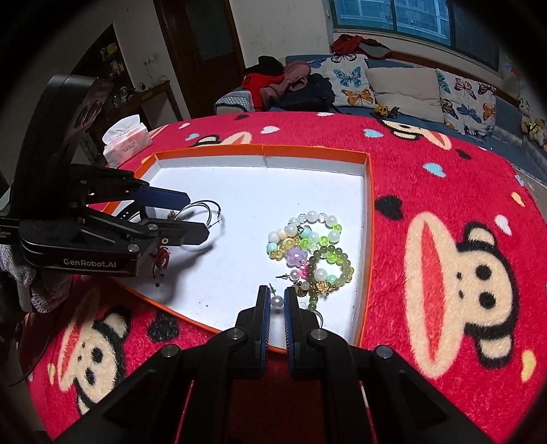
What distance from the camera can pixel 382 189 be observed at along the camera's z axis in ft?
0.655

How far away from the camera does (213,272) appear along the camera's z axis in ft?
0.542

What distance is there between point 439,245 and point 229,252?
18.6 cm

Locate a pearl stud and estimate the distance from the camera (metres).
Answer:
(277, 301), 0.140 metres

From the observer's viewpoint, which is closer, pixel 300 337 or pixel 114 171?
pixel 300 337

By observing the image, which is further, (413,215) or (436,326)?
(413,215)

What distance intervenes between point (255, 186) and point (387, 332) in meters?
0.186

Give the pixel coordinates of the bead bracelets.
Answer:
(309, 252)

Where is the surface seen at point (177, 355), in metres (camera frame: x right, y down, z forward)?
(-0.036, 0.049, 0.061)

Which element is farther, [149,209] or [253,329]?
[149,209]

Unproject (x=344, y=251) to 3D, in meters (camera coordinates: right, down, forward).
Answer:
(0.056, 0.022, 0.160)

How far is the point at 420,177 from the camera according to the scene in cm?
20.1

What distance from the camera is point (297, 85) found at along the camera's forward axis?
1.231 meters

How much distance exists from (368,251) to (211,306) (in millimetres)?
120

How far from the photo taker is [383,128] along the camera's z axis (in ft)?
0.954

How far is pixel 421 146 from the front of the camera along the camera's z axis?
0.246 m

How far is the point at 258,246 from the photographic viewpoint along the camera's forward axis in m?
0.176

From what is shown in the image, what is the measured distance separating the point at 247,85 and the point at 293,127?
1166 mm

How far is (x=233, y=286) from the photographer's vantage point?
0.508 feet
